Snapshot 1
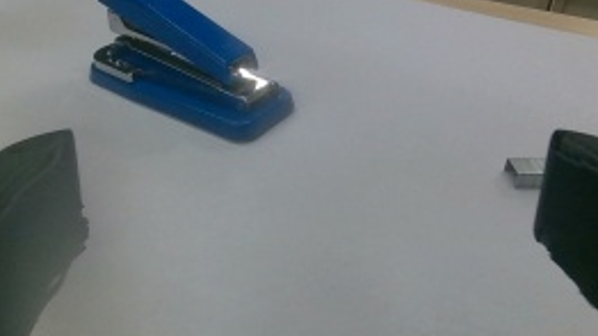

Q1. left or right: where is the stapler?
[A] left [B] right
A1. A

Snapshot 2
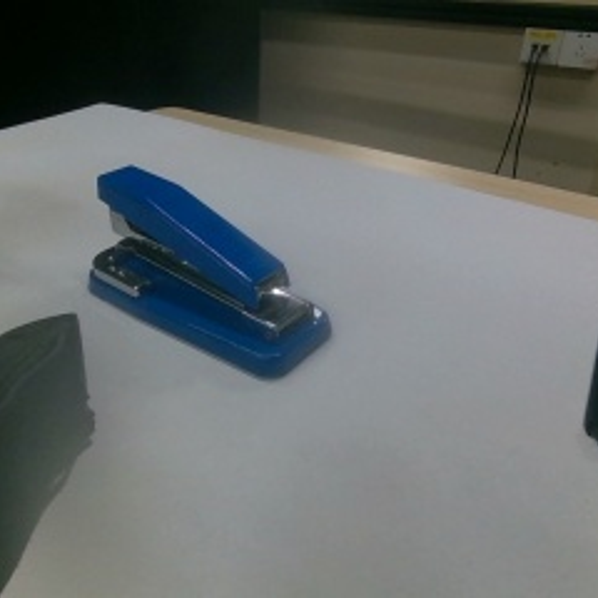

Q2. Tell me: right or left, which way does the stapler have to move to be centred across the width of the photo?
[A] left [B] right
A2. B

